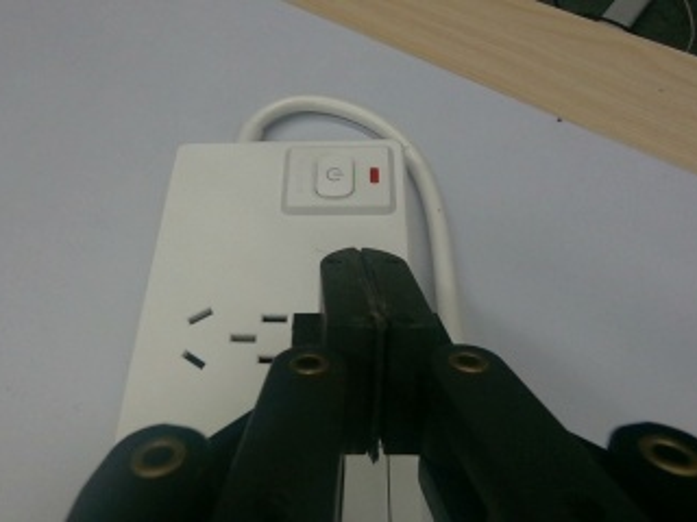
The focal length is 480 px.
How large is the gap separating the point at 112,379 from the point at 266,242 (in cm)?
7.3

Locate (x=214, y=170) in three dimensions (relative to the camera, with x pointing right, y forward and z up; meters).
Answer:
(-0.049, 0.170, 0.033)

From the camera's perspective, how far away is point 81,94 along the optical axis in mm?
223

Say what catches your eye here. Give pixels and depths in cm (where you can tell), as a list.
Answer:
- strip (225, 249): 15.5 cm
- little red light (375, 172): 16.6 cm
- round white cord (434, 218)

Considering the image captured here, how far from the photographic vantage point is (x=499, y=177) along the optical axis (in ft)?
0.64

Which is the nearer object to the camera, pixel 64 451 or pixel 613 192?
pixel 64 451

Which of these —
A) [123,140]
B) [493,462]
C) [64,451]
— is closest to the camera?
[493,462]

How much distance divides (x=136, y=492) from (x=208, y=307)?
97 millimetres

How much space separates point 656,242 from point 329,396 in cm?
16.6

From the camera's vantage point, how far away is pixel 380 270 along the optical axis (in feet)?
0.31

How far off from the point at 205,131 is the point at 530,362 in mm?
163

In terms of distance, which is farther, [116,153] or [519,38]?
[519,38]

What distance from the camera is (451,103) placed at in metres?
0.22

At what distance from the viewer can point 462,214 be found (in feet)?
0.62

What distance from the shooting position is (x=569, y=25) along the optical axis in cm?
27.1

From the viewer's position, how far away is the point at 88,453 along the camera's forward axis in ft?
0.49

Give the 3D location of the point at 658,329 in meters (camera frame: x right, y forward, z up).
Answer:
(0.104, 0.166, -0.023)

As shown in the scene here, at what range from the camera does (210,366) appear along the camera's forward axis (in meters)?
0.14
